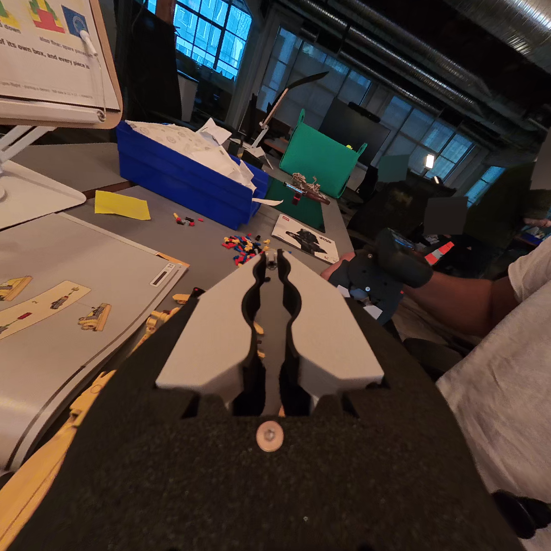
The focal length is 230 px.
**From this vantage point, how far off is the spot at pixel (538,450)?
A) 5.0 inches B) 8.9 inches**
B)

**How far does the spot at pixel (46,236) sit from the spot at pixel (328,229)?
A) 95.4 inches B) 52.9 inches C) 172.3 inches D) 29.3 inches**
D)

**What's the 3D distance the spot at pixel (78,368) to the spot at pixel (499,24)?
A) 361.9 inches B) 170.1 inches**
B)

